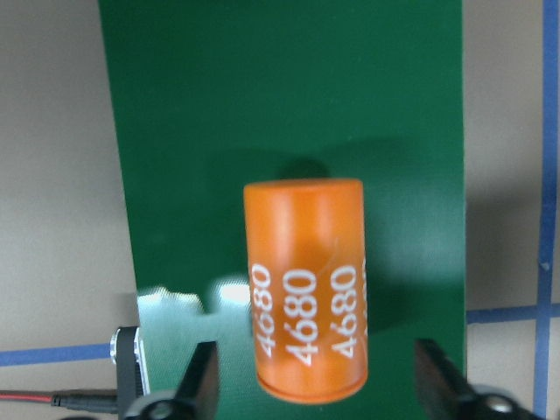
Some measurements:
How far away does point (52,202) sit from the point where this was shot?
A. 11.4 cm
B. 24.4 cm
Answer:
B. 24.4 cm
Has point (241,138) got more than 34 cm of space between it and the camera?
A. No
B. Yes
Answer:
A. No
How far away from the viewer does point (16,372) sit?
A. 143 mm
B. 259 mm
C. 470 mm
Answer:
B. 259 mm
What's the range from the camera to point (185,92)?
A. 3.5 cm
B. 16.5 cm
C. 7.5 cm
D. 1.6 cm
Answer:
B. 16.5 cm
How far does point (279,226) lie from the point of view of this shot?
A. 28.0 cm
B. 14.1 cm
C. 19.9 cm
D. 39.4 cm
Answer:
B. 14.1 cm
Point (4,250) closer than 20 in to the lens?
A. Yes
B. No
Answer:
A. Yes
